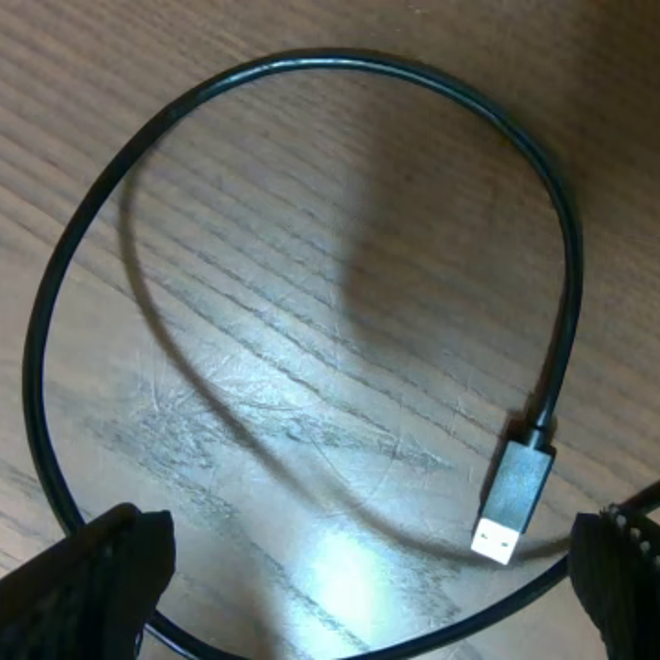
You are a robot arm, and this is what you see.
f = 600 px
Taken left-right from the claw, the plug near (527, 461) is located 4.5 centimeters right.
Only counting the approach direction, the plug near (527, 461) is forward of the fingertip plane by 6.7 centimeters.
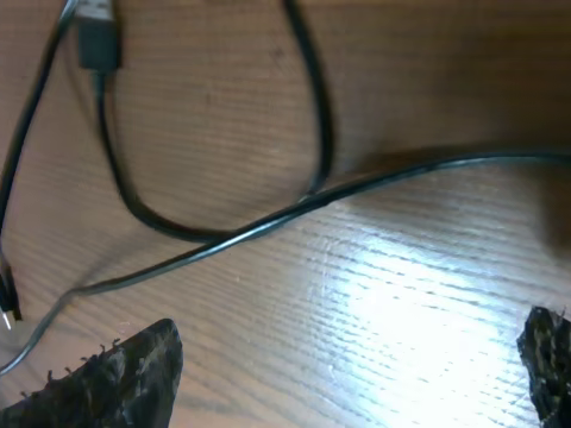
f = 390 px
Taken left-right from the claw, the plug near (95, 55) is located 11.4 centimeters left.
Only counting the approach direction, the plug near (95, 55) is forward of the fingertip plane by 11.8 centimeters.
